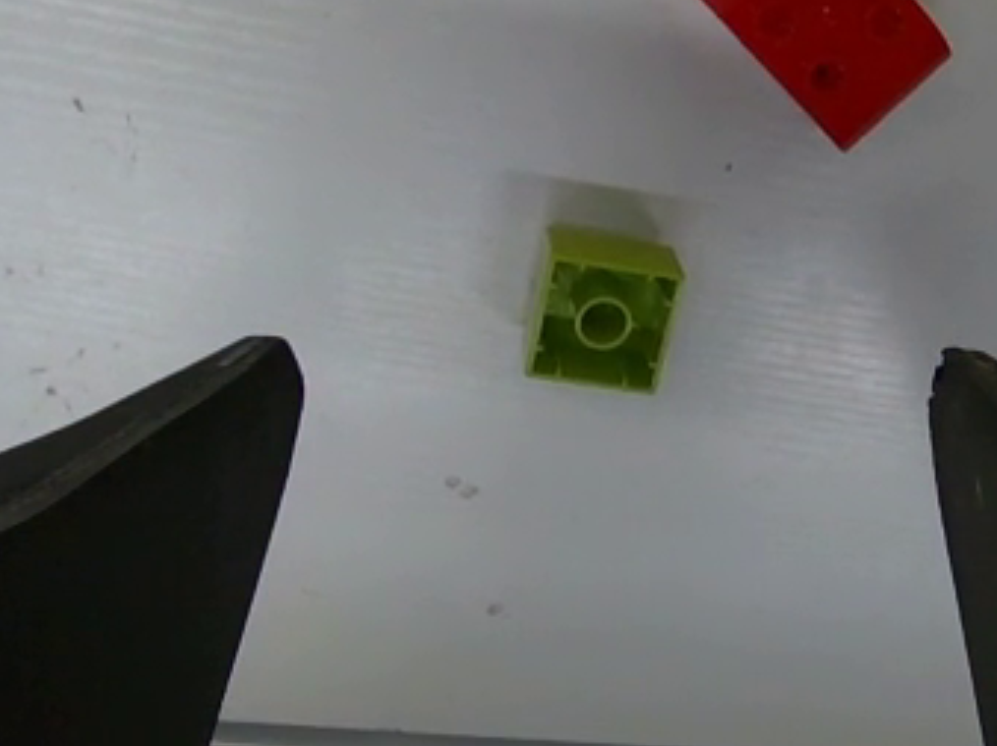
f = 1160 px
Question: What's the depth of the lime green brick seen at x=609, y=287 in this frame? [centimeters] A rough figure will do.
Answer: 27 cm

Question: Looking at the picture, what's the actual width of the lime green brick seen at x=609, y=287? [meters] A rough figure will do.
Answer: 0.03 m

